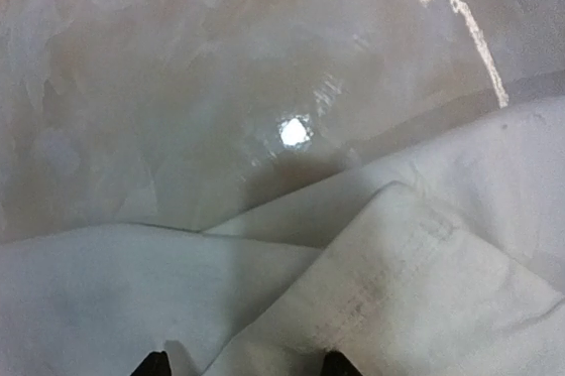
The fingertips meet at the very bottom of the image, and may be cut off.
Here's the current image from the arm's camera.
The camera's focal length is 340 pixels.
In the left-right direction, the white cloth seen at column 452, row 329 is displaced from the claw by 6.1 cm to the right.
